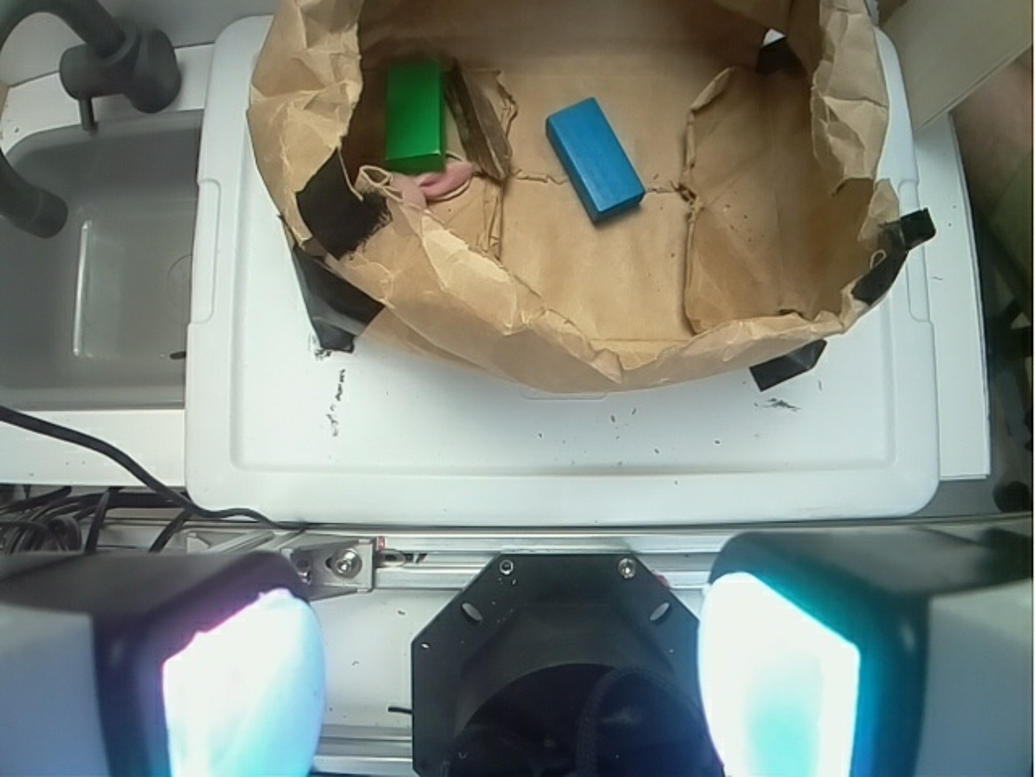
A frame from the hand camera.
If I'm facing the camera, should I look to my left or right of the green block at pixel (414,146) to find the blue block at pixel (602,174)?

left

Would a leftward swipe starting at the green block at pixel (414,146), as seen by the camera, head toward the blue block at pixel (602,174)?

no

